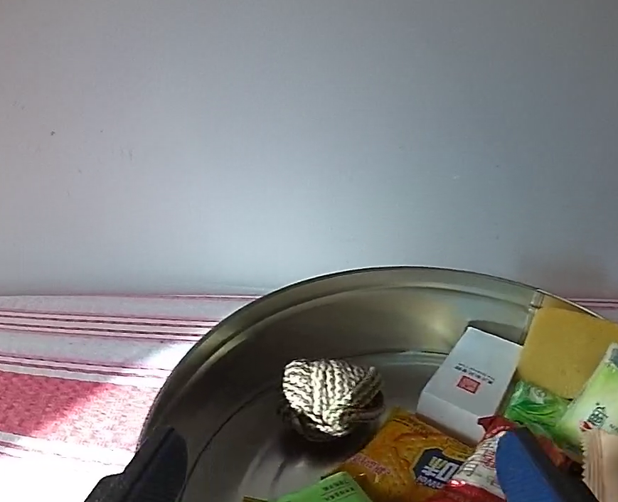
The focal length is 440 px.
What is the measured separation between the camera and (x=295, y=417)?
19.7cm

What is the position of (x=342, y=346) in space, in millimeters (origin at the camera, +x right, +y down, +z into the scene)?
(20, 56, 252)

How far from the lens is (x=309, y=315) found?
0.232m

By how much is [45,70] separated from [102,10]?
6.1 centimetres

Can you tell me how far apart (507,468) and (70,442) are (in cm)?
21.5

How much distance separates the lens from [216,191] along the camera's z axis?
12.14 inches

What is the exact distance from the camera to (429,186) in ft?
1.023

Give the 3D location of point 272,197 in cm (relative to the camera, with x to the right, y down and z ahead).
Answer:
(-2.6, -3.9, 31.2)

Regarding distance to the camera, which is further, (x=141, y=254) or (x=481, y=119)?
(x=141, y=254)

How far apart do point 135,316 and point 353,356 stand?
16.4 centimetres

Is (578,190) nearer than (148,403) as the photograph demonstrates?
No

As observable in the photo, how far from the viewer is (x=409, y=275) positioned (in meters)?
0.246

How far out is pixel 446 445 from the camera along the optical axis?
0.179 m

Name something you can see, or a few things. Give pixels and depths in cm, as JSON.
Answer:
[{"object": "orange packet", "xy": [407, 456], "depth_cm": 17.3}, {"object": "round metal bowl", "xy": [336, 278], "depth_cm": 23.3}]

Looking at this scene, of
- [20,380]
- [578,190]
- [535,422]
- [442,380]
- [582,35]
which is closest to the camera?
[535,422]

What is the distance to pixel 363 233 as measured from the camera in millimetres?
327

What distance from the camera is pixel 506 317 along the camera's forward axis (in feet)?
0.813
